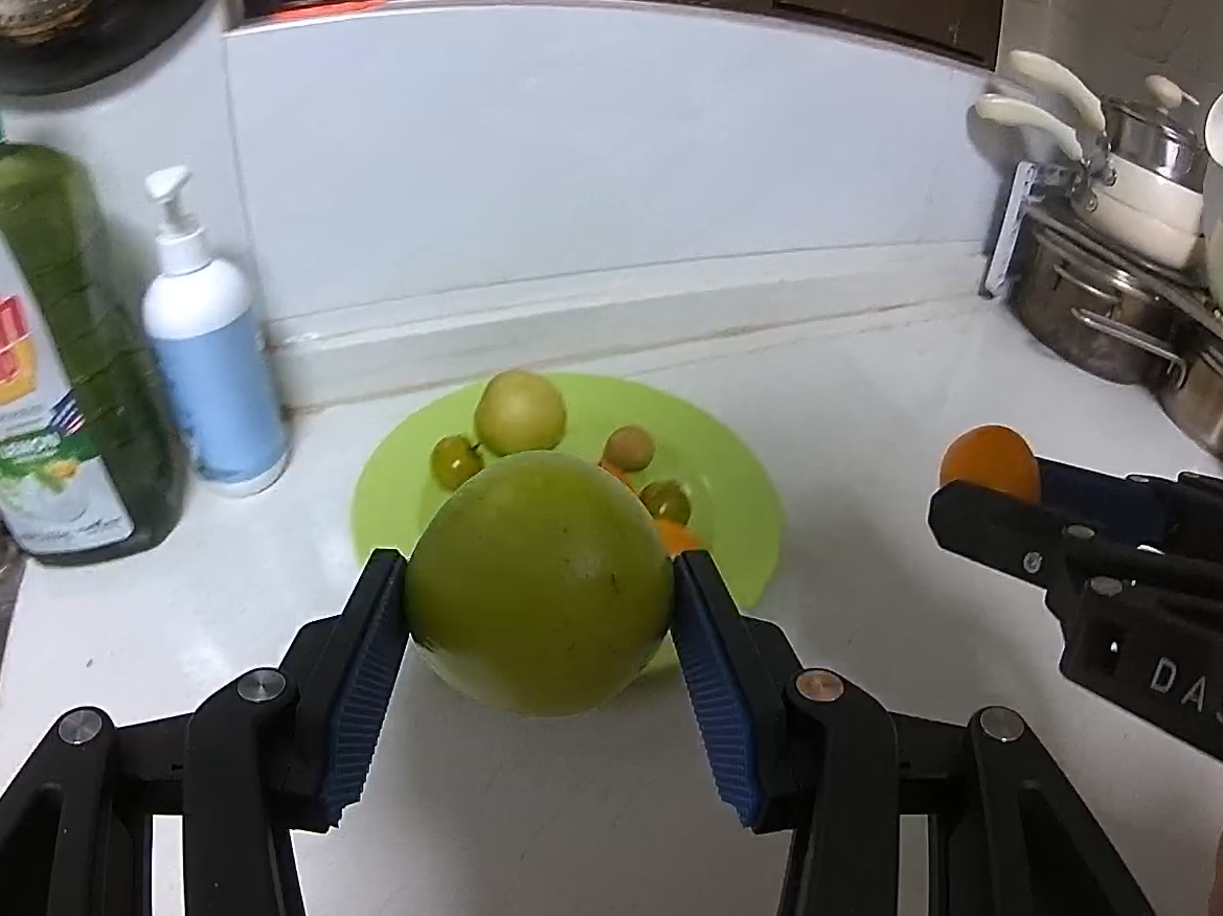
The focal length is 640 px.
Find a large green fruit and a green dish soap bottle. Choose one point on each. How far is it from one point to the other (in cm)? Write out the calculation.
Large green fruit: at (537, 578), depth: about 9.6 cm
Green dish soap bottle: at (43, 371), depth: about 22.7 cm
Offset across the image: about 22.7 cm
Depth offset = 22.7 - 9.6 = 13.1 cm
Straight-line distance = sqrt(offset across the image^2 + depth offset^2) = sqrt(22.7^2 + 13.1^2) = 26.2 cm
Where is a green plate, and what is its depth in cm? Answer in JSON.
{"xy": [734, 503], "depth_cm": 33.0}
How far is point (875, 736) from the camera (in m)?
0.064
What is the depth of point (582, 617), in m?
0.096
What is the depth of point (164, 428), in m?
0.327
